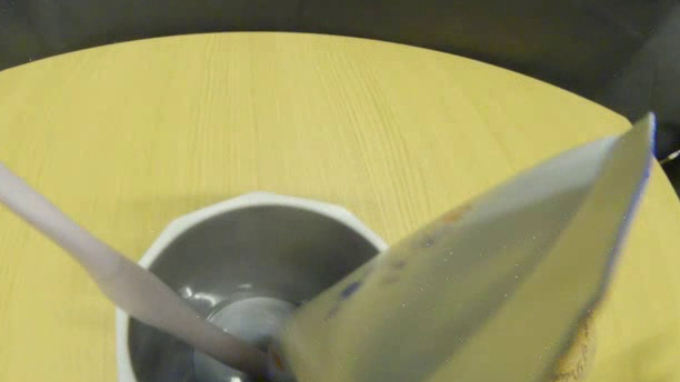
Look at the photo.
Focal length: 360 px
Operator: Between the surface at column 70, row 287 and the surface at column 267, row 183, what's closest to the camera?
a) the surface at column 70, row 287 b) the surface at column 267, row 183
Robot: a
Operator: Not the pixel distance, the real one: how far is the surface at column 70, row 287 from the surface at column 411, row 52?
a) 0.71 metres b) 0.46 metres
Robot: b
Operator: From where the camera sits, does the surface at column 369, row 43 lie nearer than the surface at column 417, row 188?
a) Yes b) No
Robot: b
Operator: camera to the surface at column 411, row 52 distance pls
a) 0.21 metres b) 0.43 metres
Robot: b
Operator: Range to the surface at column 147, row 104?
a) 0.27 metres b) 0.60 metres c) 0.13 metres d) 1.30 metres
Robot: a
Operator: is the camera less than 0.86 metres away from the surface at column 432, row 37
a) Yes b) No
Robot: a
Operator: Could you tell me how far apart the surface at column 369, row 43 and the surface at column 417, row 188 really are?
a) 0.38 metres b) 0.26 metres
Robot: b
